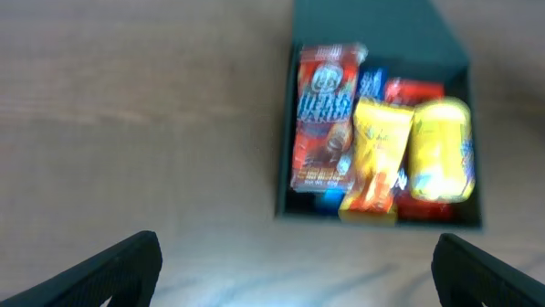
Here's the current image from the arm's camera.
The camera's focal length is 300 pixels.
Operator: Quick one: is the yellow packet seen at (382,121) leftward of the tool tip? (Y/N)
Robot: N.
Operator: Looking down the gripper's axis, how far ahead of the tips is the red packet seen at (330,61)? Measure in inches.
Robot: ~9.3 in.
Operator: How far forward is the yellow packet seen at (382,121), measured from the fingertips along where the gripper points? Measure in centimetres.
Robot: ~20.2 cm.
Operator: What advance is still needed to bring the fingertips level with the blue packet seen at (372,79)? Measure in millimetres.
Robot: ~260 mm.
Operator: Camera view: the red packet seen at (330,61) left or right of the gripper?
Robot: Right.
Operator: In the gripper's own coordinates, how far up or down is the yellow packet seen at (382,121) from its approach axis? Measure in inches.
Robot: 1.5 in down.
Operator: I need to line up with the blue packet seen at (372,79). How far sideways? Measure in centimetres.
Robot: 8.7 cm to the right.
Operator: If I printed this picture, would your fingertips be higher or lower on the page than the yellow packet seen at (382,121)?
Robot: Lower.
